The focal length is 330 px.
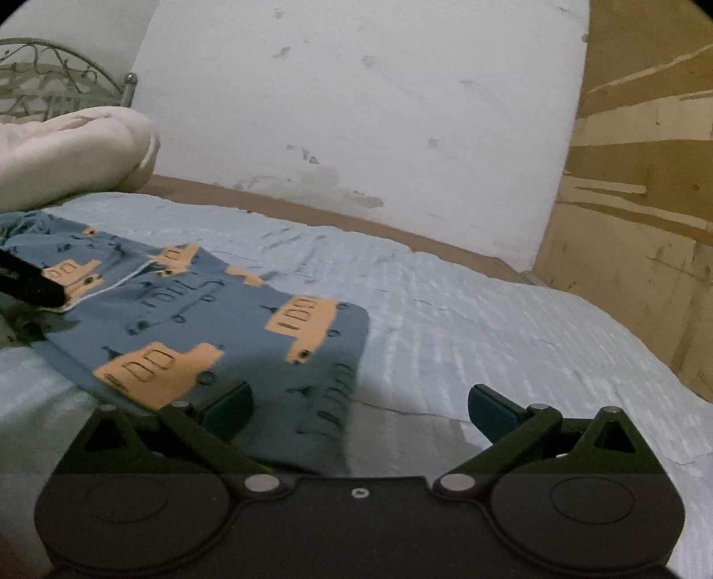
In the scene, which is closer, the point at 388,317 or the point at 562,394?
the point at 562,394

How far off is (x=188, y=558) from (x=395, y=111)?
4.902 feet

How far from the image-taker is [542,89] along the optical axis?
3.631 ft

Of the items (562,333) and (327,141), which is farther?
(327,141)

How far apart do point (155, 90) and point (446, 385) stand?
6.499 feet

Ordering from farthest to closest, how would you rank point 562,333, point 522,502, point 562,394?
point 562,333
point 562,394
point 522,502

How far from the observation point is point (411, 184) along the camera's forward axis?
1339 millimetres

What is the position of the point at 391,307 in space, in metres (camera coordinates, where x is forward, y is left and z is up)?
(0.340, -0.031, 0.000)

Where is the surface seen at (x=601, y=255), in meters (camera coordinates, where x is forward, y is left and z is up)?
(0.873, -0.780, 0.170)

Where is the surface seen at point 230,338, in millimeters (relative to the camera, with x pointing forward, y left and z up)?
(189, 79, -19)

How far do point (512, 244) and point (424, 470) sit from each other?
56.70 inches

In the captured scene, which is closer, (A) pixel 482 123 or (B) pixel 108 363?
(B) pixel 108 363

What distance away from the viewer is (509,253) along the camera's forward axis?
138.3cm

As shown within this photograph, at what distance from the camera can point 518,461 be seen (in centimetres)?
6.5

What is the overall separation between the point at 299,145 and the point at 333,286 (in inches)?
47.77

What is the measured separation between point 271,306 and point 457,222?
127.9cm

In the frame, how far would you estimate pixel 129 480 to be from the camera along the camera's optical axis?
0.151ft

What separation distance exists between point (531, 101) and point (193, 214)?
1.437 metres

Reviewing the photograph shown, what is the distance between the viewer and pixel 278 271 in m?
0.366

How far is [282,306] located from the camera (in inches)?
9.70

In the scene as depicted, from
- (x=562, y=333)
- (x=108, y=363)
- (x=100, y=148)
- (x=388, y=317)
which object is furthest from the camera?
(x=100, y=148)

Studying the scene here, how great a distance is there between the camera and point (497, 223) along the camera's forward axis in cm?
134.8

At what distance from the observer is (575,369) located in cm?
30.6
